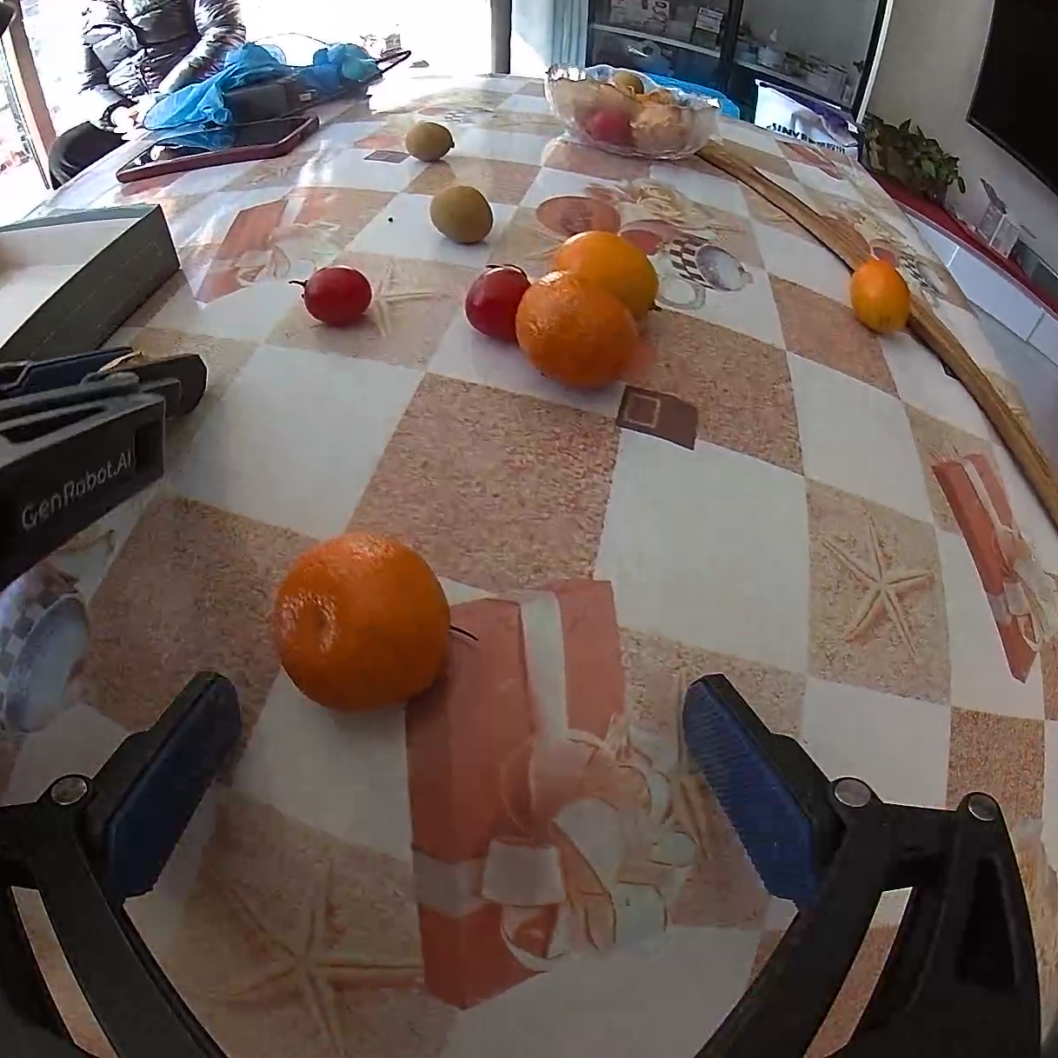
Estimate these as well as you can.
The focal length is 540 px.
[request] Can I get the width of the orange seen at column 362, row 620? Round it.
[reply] About 3 cm, judging by the image.
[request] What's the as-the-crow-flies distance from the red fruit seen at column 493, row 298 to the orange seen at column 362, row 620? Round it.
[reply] About 12 cm, straight-line.
